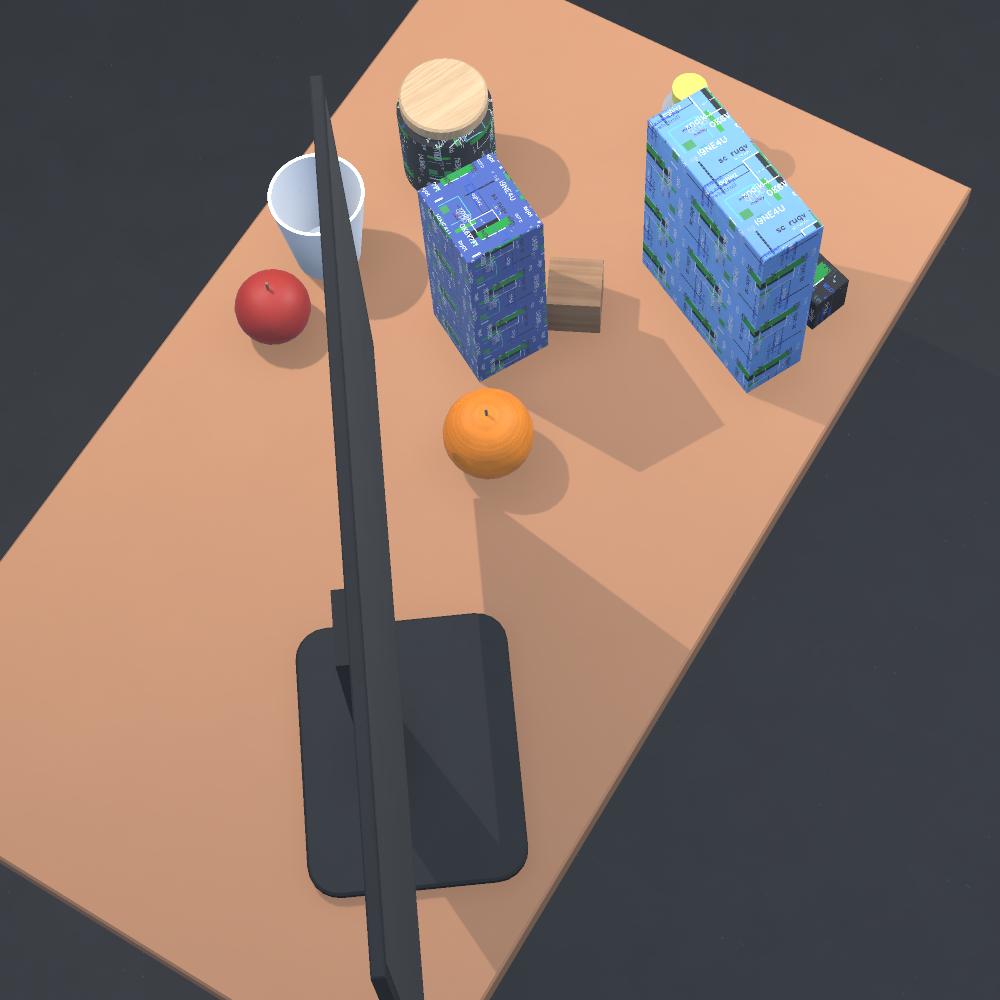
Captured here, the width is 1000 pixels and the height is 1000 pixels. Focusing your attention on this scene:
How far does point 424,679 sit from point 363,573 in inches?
17.90

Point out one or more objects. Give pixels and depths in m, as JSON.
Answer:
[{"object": "box", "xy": [485, 265], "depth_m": 1.712}, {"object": "jar", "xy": [443, 120], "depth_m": 1.853}]

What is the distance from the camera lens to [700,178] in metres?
1.694

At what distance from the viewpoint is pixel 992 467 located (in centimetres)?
262.5

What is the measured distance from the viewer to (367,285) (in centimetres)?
191.6

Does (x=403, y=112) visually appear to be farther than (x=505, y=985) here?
No

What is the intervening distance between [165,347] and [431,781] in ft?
1.502

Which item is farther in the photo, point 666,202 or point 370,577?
point 666,202

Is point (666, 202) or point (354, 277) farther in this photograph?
point (666, 202)

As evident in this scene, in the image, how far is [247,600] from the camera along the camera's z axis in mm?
1797

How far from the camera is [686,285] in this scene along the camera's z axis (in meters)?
1.845

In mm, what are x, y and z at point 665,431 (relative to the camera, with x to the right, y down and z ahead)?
(138, -57, 1846)

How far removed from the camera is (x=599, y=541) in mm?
1807

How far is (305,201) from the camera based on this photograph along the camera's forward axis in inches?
75.01

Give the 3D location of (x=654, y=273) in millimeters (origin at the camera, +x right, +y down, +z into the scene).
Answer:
(133, -195, 1902)

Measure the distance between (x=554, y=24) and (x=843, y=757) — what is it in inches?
36.25

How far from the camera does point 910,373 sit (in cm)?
268.1

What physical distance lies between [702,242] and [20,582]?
61.9cm
